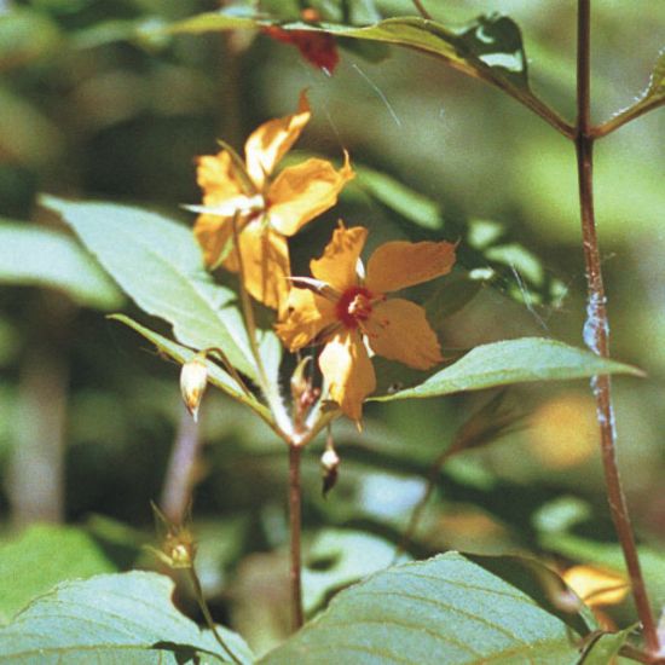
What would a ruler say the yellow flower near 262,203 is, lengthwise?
~1 in
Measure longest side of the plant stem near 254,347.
~1 in
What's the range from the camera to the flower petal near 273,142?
~7 in
